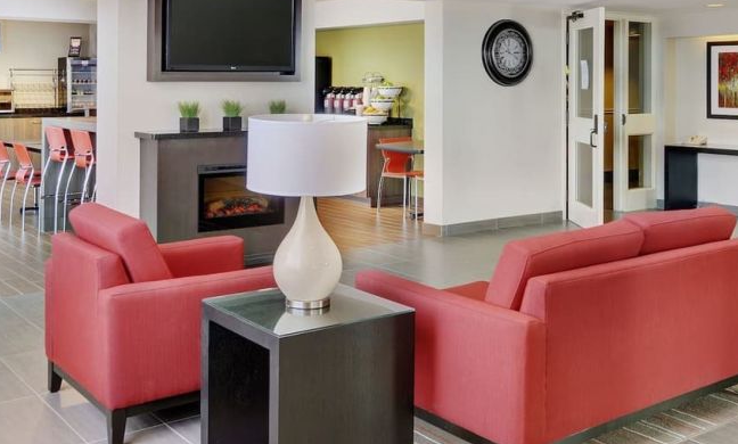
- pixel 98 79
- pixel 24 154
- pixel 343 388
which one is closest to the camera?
pixel 343 388

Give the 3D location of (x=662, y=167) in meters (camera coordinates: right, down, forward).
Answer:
(3.30, -0.61, 10.13)

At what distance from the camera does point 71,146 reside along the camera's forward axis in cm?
841

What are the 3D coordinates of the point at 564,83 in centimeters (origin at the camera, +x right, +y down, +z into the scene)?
(199, -141, 917)

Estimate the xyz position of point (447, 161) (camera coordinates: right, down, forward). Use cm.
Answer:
(73, -57, 839)

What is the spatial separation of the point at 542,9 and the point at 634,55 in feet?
5.25

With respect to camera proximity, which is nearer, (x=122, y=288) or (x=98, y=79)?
(x=122, y=288)

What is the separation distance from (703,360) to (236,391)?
6.09 feet

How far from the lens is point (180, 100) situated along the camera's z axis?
6845 millimetres

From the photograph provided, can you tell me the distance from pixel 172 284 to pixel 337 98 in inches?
319

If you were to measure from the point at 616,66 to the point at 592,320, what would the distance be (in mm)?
7037

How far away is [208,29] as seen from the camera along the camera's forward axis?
6767mm

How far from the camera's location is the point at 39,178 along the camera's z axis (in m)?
8.47

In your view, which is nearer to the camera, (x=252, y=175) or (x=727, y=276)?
(x=252, y=175)

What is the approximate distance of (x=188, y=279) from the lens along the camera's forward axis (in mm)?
3544

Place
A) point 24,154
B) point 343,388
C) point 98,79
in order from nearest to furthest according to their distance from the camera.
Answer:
point 343,388 < point 98,79 < point 24,154

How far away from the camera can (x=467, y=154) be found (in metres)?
8.53

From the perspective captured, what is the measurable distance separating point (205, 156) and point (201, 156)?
0.04 m

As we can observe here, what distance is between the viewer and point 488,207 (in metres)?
8.75

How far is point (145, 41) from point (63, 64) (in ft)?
24.3

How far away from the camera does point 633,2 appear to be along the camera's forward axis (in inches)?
332

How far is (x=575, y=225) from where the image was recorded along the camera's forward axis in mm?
9067

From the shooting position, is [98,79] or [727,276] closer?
[727,276]
